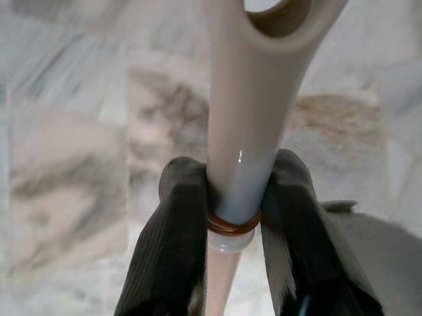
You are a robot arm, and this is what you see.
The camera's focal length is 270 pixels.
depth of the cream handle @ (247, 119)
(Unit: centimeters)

6.5cm, roughly.

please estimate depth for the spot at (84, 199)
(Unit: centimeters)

It's roughly 65.9cm from the lens.

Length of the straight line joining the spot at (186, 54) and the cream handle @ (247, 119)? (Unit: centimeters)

Just about 65.3cm.

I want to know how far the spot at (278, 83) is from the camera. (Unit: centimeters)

It's about 6.0cm away.

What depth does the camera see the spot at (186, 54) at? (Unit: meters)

Approximately 0.665m.

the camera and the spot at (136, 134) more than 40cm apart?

yes

